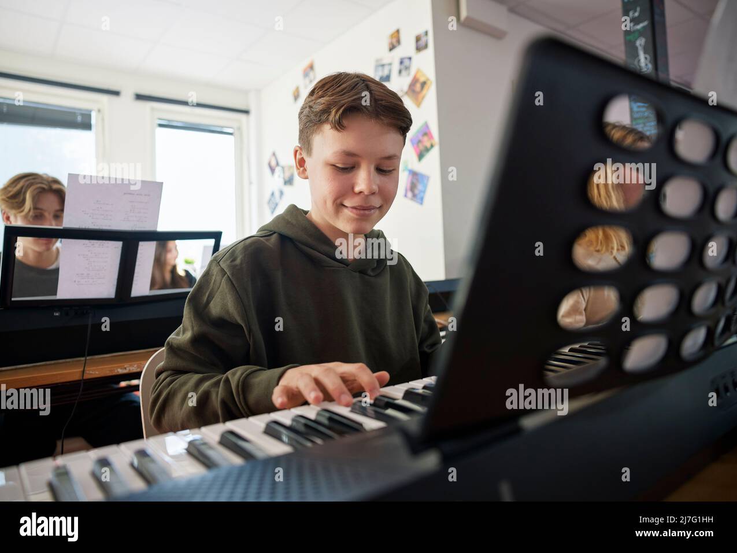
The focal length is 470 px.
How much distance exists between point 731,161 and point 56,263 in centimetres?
278

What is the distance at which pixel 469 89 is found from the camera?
2979 millimetres

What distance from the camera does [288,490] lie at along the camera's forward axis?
0.26 metres

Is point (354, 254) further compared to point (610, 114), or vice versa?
point (354, 254)

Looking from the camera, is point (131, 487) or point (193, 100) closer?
point (131, 487)

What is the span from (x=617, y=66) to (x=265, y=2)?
10.7 feet

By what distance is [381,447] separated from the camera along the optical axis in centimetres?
29

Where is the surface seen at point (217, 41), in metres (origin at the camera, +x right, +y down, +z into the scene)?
(-1.11, -1.73, 3.48)

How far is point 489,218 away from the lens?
23 cm

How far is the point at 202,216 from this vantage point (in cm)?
458

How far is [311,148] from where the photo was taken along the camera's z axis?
1015 millimetres

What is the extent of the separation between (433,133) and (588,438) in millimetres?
2718

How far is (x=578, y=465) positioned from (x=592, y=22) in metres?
3.80

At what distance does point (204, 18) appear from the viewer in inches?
124

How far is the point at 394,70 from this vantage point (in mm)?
3061

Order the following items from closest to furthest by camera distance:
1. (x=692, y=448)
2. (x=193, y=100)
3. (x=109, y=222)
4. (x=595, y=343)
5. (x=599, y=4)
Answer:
(x=692, y=448) < (x=595, y=343) < (x=109, y=222) < (x=599, y=4) < (x=193, y=100)

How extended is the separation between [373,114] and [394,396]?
0.60 m

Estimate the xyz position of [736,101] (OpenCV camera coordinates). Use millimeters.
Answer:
(347, -165, 447)

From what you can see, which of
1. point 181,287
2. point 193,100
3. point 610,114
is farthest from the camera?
point 193,100

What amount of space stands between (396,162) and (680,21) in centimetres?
362

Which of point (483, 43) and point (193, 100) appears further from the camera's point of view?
point (193, 100)

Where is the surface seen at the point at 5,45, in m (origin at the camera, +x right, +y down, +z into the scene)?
(-2.65, -1.68, 3.45)

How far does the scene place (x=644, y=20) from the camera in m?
1.83
